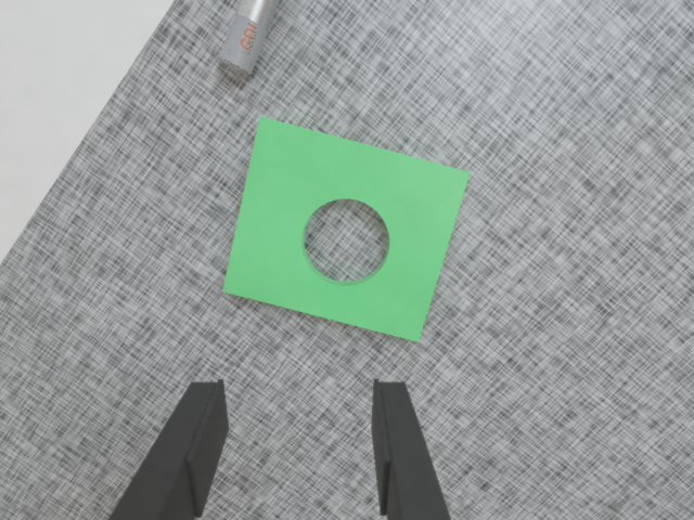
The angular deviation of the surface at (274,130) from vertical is 90°.
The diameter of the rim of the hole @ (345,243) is 5.2 cm.
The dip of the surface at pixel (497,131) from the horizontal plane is 0°.
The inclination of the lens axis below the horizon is 80°.
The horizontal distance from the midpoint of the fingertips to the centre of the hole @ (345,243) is 2.9 cm.
